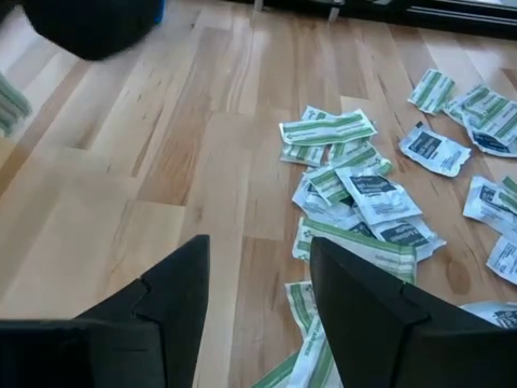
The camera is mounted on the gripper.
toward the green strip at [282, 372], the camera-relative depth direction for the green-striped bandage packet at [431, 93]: closer
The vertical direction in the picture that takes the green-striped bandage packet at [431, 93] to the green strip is down.
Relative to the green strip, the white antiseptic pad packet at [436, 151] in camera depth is farther.
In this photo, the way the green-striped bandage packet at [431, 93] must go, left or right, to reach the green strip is left.
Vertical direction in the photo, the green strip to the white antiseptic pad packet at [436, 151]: up.
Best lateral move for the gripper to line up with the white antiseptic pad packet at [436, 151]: right.
